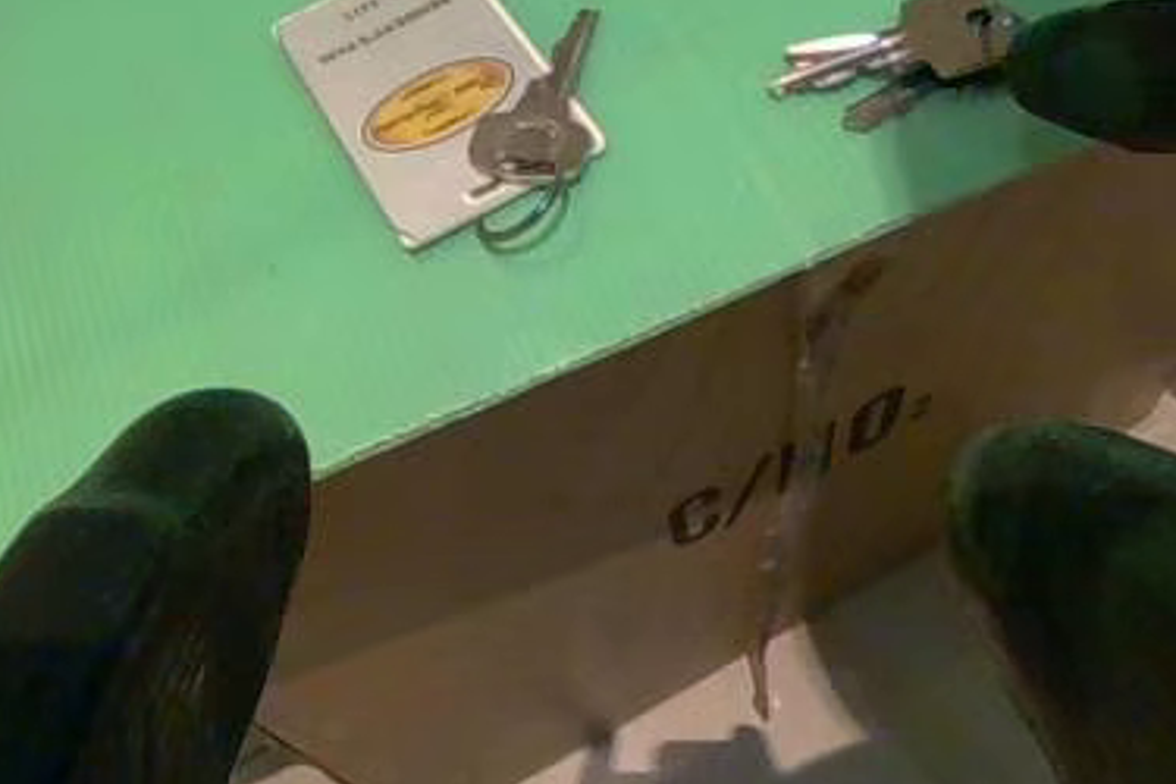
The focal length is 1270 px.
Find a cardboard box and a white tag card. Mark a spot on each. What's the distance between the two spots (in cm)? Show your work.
Cardboard box: pixel (782, 459), depth: about 43.5 cm
White tag card: pixel (412, 92), depth: about 27.2 cm
Difference in the image plane: about 14.3 cm
Depth difference = 43.5 - 27.2 = 16.3 cm
Total distance = sqrt(difference in the image plane^2 + depth difference^2) = sqrt(14.3^2 + 16.3^2) = 21.7 cm
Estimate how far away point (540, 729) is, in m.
0.646
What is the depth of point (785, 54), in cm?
26.1
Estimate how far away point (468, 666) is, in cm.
50.5
